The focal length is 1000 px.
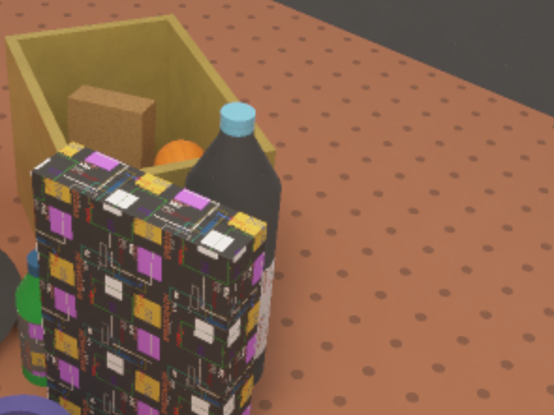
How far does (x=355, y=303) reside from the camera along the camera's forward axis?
114.4 cm

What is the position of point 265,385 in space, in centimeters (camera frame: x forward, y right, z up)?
(103.7, -1.2, -18.1)

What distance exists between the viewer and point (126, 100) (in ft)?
3.666

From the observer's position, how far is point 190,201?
81.0 centimetres

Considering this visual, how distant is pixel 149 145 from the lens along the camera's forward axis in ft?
3.730

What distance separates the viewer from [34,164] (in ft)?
3.582

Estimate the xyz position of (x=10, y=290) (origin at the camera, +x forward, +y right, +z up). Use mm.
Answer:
(1092, -287, -88)

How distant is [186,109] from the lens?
1.180 meters

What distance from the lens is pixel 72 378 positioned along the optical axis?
95.4 cm

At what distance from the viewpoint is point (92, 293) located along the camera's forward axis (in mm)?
870

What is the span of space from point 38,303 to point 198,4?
34.22 inches

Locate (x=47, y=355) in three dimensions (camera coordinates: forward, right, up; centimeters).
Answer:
(95.6, -21.5, -13.9)

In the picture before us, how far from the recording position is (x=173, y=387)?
880mm
